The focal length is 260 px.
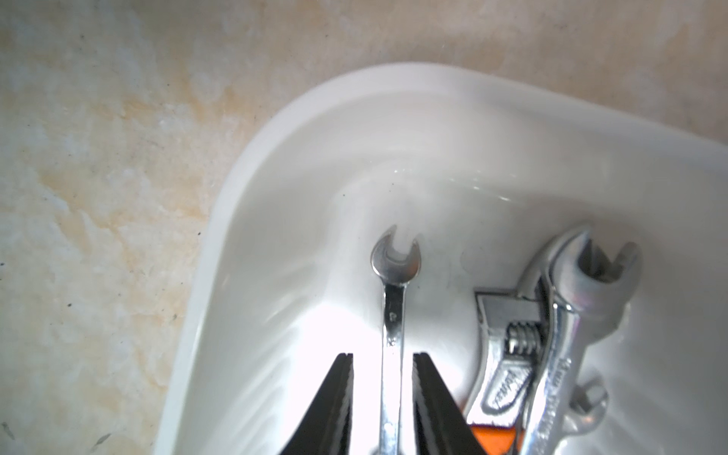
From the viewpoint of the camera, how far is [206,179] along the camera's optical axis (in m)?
0.126

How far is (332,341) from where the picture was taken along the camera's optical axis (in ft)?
0.412

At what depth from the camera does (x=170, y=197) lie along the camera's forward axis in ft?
0.422

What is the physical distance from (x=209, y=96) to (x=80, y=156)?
7.7 centimetres

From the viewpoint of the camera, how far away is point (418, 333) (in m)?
0.121

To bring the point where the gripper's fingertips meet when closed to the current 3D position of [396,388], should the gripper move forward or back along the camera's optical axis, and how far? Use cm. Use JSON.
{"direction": "back", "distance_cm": 2.0}

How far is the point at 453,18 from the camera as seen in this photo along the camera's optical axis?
11.0 cm

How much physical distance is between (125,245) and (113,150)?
0.045 metres

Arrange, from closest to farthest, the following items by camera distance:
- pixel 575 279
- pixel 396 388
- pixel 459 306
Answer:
pixel 396 388, pixel 575 279, pixel 459 306

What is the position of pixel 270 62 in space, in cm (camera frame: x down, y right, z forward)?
(-7.0, -4.5, 11.8)

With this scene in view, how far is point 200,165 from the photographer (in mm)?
126

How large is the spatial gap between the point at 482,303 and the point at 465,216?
0.037 meters

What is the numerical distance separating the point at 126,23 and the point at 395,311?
0.601ft

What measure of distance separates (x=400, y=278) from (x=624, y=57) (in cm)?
12.7

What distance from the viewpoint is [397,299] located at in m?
0.120

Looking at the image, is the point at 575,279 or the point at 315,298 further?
the point at 315,298

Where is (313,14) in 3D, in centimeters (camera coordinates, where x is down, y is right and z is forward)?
(-8.8, -2.5, 11.5)

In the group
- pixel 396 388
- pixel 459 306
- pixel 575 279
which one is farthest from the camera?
pixel 459 306

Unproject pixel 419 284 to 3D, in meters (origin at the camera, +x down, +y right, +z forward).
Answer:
(0.026, 0.024, 0.119)

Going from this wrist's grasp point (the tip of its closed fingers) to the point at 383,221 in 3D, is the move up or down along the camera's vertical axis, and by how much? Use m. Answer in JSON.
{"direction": "up", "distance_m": 0.052}

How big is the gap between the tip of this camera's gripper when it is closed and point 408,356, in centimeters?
3.4

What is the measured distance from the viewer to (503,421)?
4.47 inches

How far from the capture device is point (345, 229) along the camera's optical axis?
0.396 ft

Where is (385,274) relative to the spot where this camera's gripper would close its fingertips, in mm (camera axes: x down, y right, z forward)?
(-29, 8, 23)

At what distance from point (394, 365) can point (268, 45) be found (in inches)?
6.00

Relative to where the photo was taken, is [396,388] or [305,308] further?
[305,308]
